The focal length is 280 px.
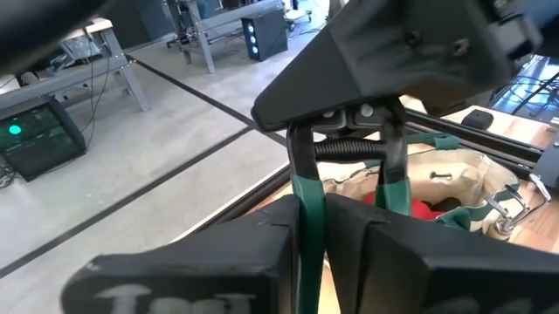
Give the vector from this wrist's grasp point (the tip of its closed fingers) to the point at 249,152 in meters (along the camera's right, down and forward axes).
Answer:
(-0.238, -0.074, 1.921)

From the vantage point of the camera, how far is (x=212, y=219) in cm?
46.4

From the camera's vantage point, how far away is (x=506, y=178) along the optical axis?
288mm

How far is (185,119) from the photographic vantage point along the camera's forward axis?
2542 mm

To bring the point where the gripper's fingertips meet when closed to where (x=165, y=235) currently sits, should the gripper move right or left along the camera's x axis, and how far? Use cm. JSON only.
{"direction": "left", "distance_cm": 64.9}

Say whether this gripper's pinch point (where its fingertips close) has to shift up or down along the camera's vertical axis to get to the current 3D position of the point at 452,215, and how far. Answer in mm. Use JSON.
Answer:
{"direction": "down", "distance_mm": 33}

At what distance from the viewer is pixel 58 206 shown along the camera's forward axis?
6.152 feet

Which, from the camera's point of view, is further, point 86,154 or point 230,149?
point 86,154

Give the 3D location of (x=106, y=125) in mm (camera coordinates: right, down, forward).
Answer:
(-1662, -330, 2664)

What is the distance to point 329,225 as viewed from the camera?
7.9 centimetres

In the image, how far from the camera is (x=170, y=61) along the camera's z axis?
12.547 ft

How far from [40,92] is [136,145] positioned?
87.5 centimetres

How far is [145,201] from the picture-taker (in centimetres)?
179.4

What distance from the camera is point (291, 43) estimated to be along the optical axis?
3.621m

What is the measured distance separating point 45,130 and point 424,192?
8.935 feet

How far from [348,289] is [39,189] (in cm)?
267.9

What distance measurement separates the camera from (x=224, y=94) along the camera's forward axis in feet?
9.211

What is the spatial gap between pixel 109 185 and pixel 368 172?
209.5cm

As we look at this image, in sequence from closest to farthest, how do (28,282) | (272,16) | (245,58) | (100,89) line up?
(28,282) → (100,89) → (272,16) → (245,58)

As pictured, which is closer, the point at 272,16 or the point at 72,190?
the point at 72,190

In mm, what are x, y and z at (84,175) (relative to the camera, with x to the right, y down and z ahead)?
(-1476, 120, 2100)

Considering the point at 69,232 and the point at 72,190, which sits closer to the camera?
the point at 69,232

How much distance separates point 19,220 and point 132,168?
2.411 feet

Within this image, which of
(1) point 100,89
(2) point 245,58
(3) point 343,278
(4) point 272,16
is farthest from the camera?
(2) point 245,58

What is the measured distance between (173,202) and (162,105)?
4.784ft

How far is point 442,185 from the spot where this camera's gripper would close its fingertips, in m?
0.278

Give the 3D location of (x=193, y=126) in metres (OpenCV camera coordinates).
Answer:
(-0.749, -0.281, 2.414)
